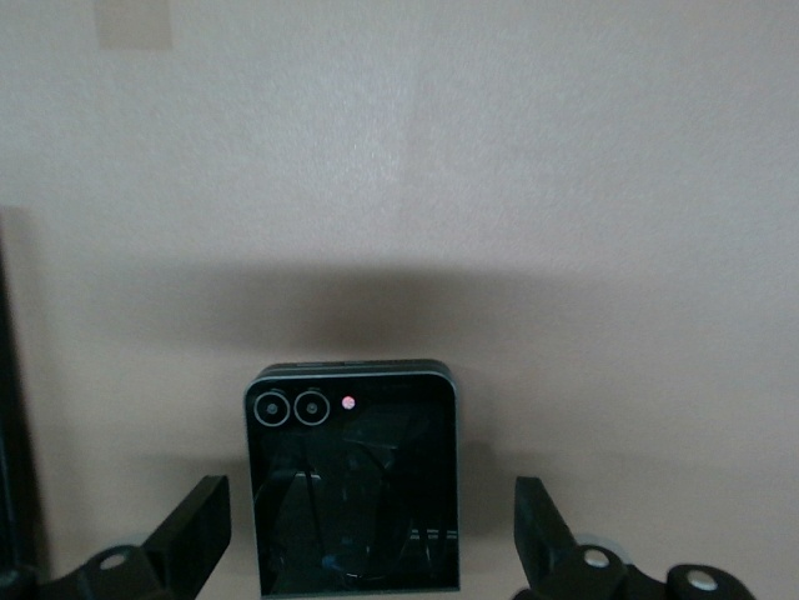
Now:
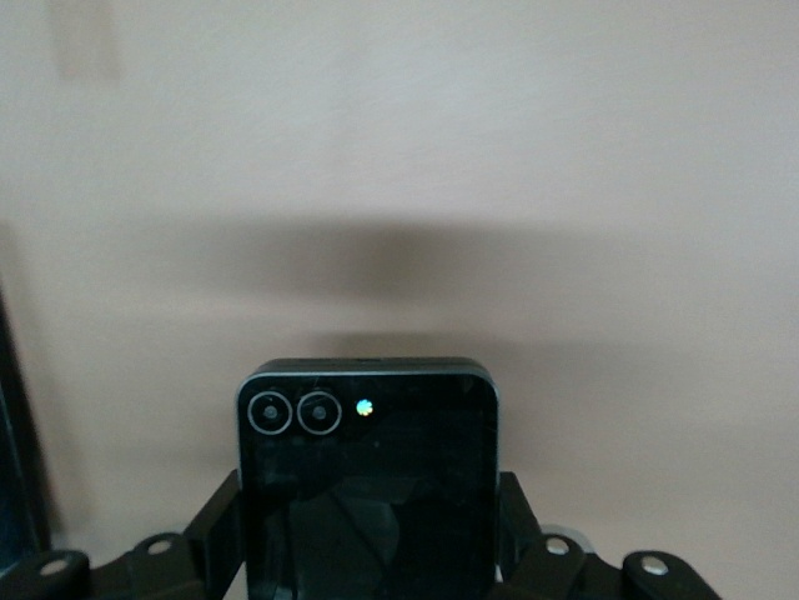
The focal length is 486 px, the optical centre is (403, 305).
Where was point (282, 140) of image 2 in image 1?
[348, 125]
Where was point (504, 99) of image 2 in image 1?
[598, 84]
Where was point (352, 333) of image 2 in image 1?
[418, 348]
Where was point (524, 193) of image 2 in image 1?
[618, 189]
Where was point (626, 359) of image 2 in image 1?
[729, 381]
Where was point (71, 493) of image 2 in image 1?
[74, 538]
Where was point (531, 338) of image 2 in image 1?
[621, 355]
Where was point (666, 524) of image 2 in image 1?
[777, 582]
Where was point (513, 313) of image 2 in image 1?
[602, 326]
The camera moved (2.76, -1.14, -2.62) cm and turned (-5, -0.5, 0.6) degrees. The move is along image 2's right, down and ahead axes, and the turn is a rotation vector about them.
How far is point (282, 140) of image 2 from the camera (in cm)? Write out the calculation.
Match in image 1: (348, 125)
Lens distortion: small
Without the rotation = (348, 125) rotated by (5, 0.5, -0.6) degrees = (348, 76)
Shift in x = 348 - 282 = 66 px
Pixels from centre = 348 - 403 = -55 px
Depth = (focal length * move right - pixels from centre * move ahead) / shift = (486 * 2.76 - (-55) * (-2.62)) / 66 = (1341.36 - 144.1) / 66 = 1197.26 / 66 = 18.1 cm
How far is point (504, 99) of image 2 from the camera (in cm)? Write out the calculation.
Match in image 1: (598, 84)
Lens distortion: small
Without the rotation = (598, 84) rotated by (5, 0.5, -0.6) degrees = (609, 27)
Shift in x = 609 - 504 = 105 px
Pixels from centre = 609 - 403 = 206 px
Depth = (focal length * move right - pixels from centre * move ahead) / shift = (486 * 2.76 - 206 * (-2.62)) / 105 = (1341.36 - (-539.72)) / 105 = 1881.08 / 105 = 17.9 cm
